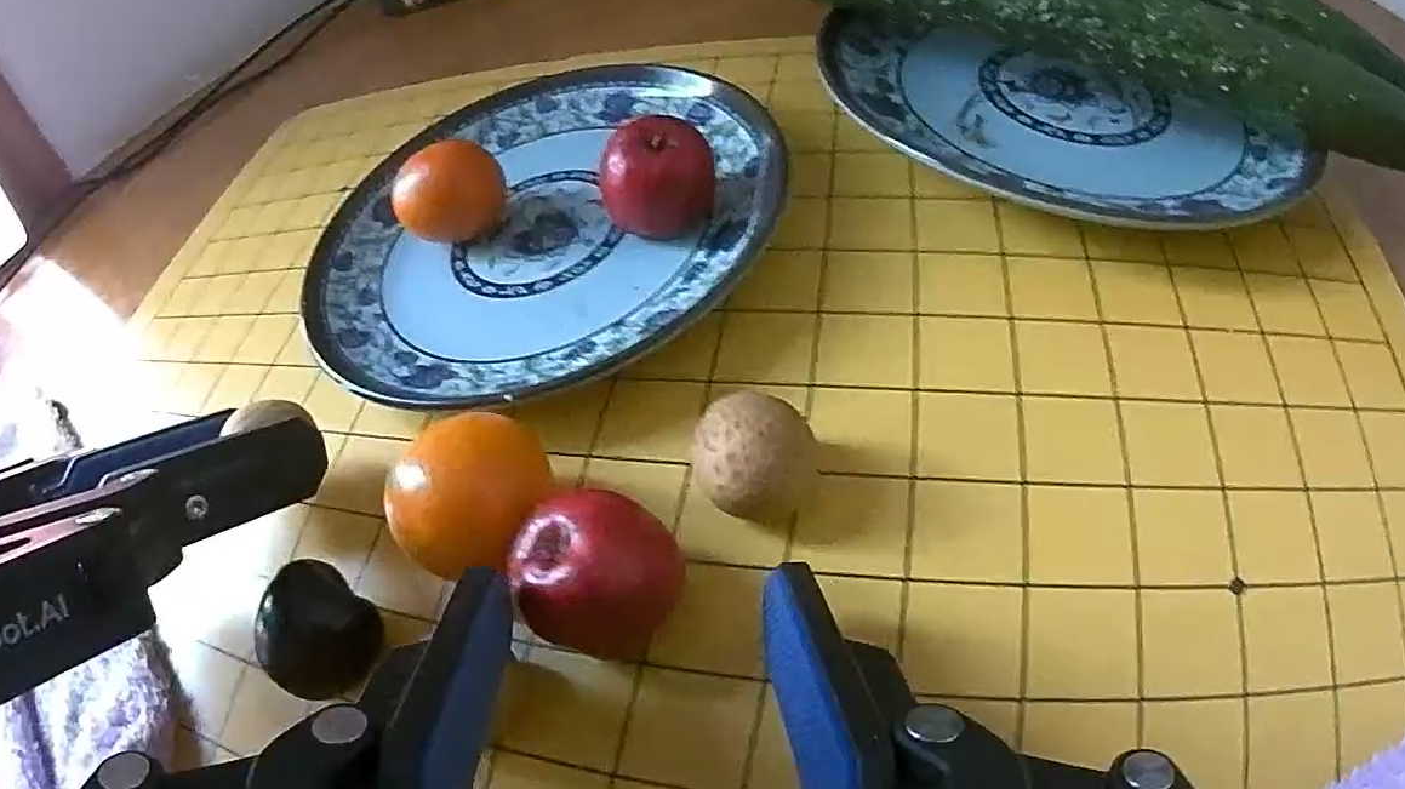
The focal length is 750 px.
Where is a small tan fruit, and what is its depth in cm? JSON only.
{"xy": [753, 453], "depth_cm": 13.3}
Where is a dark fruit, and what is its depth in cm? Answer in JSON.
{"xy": [317, 627], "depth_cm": 13.2}
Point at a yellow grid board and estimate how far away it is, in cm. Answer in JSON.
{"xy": [1123, 487], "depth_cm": 12.9}
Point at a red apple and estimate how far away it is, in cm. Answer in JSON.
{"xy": [598, 572], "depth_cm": 12.0}
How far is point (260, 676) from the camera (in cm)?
15.1
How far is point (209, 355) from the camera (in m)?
0.235
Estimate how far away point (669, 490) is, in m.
0.158
